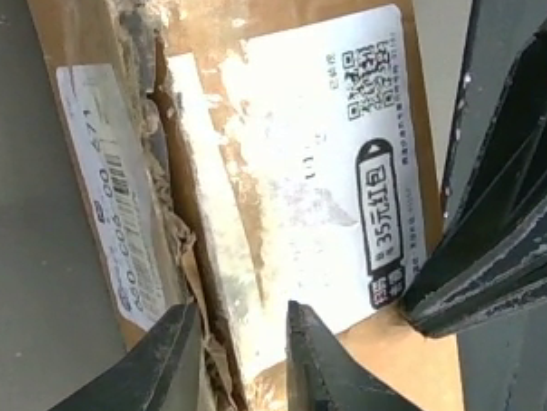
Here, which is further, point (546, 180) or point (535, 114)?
point (535, 114)

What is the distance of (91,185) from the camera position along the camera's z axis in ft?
0.639

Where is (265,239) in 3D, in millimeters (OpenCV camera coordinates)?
(-2, 8, 159)

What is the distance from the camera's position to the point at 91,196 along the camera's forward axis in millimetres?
198

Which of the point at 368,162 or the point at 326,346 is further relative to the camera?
the point at 368,162

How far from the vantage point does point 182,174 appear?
149 millimetres

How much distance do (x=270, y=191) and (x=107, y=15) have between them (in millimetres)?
51

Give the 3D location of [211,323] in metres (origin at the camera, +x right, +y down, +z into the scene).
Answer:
(-0.014, 0.027, 0.160)

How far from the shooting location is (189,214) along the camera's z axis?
0.152m

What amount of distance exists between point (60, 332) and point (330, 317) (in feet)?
0.281

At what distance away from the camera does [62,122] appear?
0.199 m

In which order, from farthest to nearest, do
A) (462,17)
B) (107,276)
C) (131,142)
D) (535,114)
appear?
(462,17), (107,276), (535,114), (131,142)

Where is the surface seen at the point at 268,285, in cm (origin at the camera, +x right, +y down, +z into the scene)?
(-0.1, 1.8, 16.2)

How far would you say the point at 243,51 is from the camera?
0.490 ft

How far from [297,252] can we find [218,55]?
0.049 meters

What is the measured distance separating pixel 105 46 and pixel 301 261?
6.5 centimetres

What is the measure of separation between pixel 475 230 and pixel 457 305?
1.9 cm

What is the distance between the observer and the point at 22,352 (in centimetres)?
20.3

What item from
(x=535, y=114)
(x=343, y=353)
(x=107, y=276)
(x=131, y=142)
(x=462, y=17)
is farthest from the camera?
(x=462, y=17)

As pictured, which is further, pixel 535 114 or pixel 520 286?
pixel 535 114

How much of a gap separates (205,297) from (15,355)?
0.258 ft

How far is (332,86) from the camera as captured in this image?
0.164 metres

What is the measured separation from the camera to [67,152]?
20.3 centimetres
